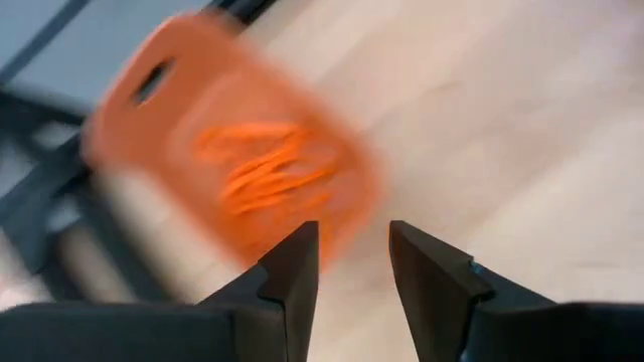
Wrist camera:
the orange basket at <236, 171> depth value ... 222 millimeters
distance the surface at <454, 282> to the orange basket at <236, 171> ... 181 millimeters
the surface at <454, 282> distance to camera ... 65 millimeters
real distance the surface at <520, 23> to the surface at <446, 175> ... 104 millimeters
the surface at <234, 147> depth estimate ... 224 millimeters
